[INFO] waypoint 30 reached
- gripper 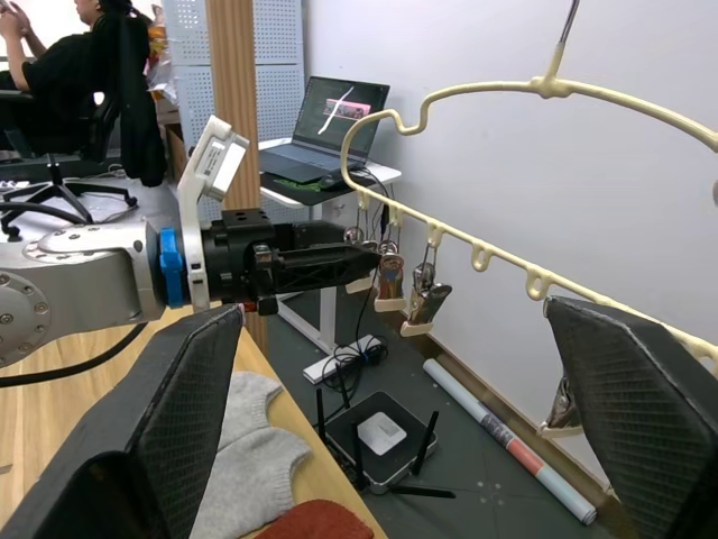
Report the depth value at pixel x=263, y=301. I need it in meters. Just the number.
0.254
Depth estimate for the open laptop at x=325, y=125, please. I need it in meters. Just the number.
1.379
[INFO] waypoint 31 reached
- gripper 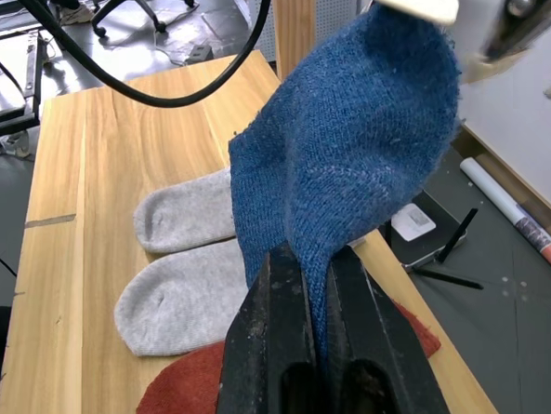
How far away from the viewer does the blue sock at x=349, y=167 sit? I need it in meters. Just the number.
0.086
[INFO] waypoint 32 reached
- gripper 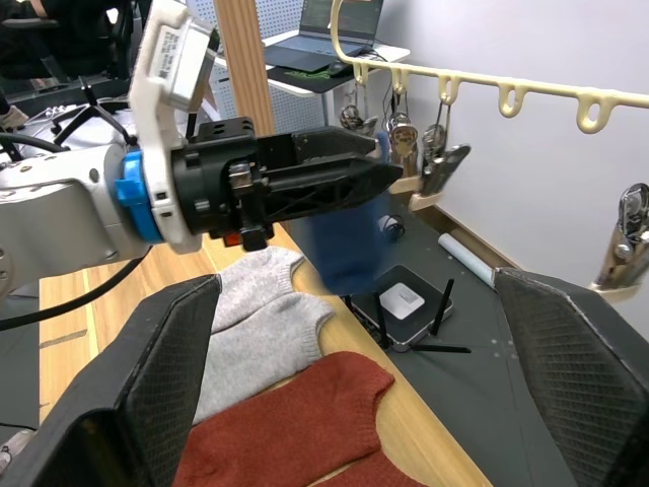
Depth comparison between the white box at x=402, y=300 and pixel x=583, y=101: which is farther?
white box at x=402, y=300
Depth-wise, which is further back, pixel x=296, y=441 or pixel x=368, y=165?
pixel x=296, y=441
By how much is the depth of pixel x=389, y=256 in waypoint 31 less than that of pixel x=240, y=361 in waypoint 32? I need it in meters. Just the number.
0.075
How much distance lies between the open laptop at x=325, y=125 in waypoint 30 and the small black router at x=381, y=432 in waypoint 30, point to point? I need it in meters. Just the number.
0.924
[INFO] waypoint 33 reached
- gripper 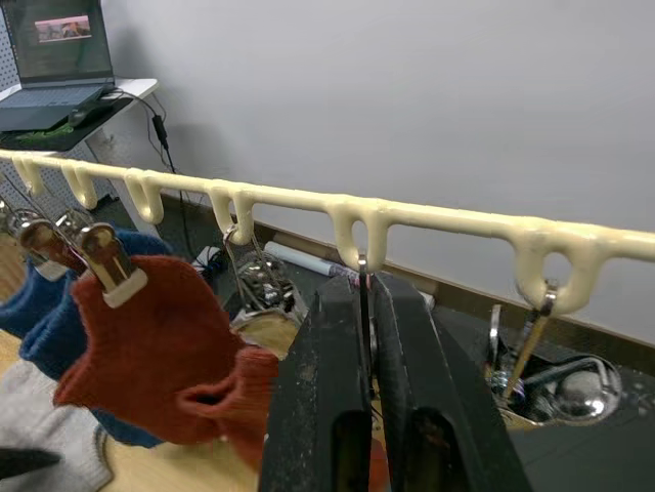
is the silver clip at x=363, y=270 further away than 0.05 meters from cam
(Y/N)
Y
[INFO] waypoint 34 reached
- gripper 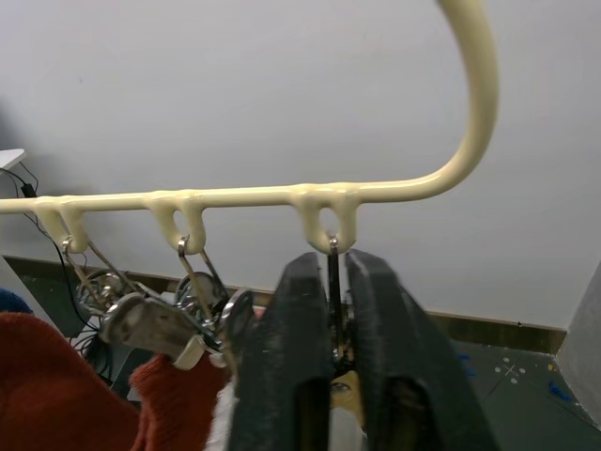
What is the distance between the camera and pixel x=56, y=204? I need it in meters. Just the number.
0.121
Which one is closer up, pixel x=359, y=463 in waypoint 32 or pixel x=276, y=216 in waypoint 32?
pixel x=276, y=216 in waypoint 32
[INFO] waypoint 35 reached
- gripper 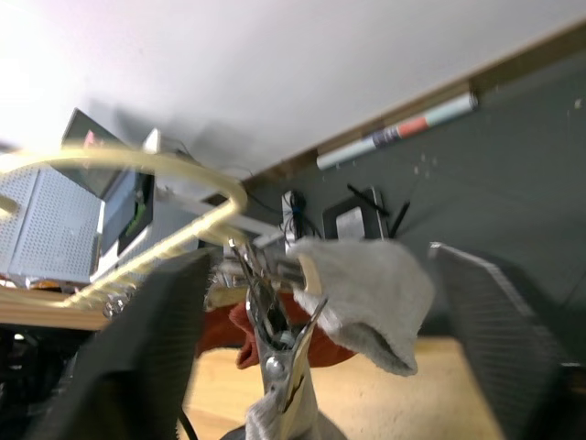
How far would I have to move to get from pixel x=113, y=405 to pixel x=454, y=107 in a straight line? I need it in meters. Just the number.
1.164
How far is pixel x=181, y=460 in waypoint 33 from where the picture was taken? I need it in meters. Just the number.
0.313
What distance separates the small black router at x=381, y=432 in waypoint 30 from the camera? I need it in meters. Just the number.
1.128
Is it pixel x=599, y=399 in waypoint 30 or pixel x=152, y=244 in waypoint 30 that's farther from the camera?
pixel x=152, y=244 in waypoint 30
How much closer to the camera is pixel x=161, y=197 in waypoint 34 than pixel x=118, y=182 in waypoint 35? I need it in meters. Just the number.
1.159
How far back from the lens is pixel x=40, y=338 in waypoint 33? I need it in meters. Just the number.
0.199
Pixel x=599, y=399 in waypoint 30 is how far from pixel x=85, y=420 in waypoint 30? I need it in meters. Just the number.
0.088
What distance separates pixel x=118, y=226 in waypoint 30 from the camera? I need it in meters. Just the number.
0.241
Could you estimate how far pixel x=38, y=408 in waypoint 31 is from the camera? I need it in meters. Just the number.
0.246
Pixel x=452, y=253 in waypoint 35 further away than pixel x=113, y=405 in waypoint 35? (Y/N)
Y
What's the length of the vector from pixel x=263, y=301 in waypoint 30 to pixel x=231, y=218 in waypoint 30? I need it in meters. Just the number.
0.056
